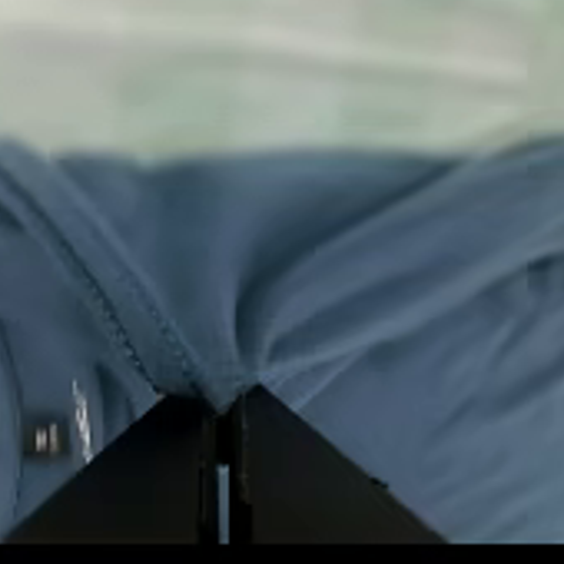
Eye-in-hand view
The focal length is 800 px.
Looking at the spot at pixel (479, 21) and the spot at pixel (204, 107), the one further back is the spot at pixel (479, 21).
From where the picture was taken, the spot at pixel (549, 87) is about 12.8 inches away.
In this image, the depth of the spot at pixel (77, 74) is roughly 9.2 inches.
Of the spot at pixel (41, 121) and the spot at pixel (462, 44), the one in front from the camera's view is the spot at pixel (41, 121).
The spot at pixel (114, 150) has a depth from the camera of 9.8 inches.
